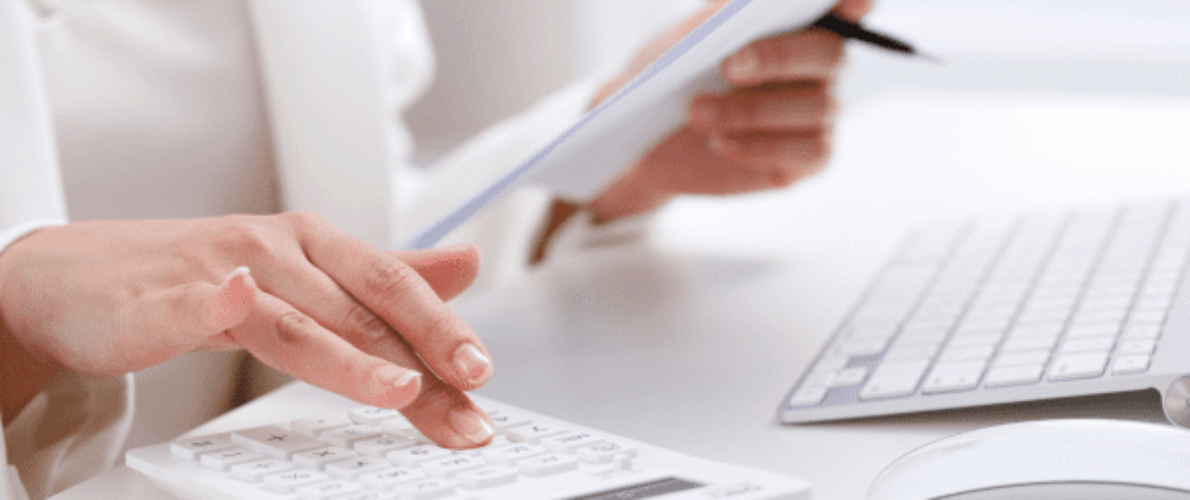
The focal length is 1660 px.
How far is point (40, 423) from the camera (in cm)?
55.4
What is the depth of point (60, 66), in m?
0.70
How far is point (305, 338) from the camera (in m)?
0.48
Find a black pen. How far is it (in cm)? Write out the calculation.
Location: (864, 34)
Endpoints: (817, 20), (937, 60)
Span in the image = sqrt((937 - 817)^2 + (60 - 20)^2) = 126 px
Real span: about 5.5 cm
Depth = focal length * real span / span in the image = 1660 * 5.5 / 126 = 72.5 cm
